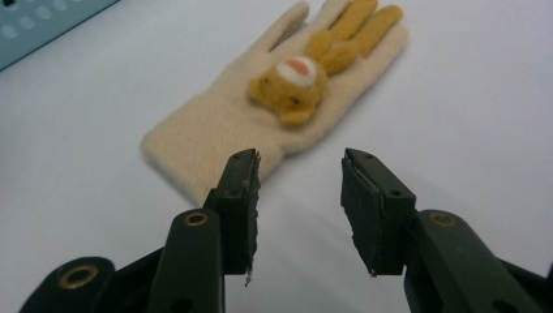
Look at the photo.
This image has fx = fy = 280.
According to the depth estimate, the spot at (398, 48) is 0.195 m from the camera.
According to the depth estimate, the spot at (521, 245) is 0.128 m from the camera.
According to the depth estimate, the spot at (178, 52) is 0.223 m from the camera.
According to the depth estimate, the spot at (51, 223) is 0.162 m from the camera.
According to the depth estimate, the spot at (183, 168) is 0.161 m from the camera.
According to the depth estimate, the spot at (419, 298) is 0.065 m from the camera.
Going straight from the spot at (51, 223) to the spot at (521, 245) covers 0.243 m.
